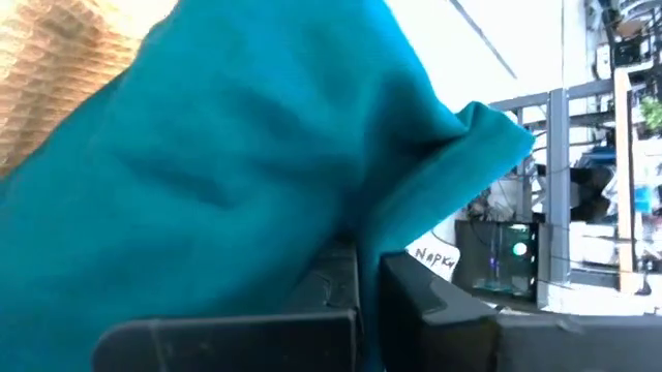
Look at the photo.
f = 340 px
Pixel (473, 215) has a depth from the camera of 212 centimetres.
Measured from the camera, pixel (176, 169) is 9 centimetres away.
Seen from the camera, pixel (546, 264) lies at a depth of 178 centimetres.
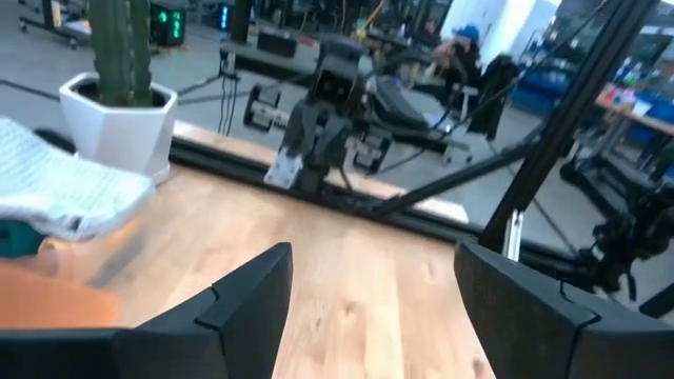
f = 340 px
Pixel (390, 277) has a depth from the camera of 53 centimetres.
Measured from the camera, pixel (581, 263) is 70 centimetres away.
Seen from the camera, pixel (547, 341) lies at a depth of 7 centimetres.
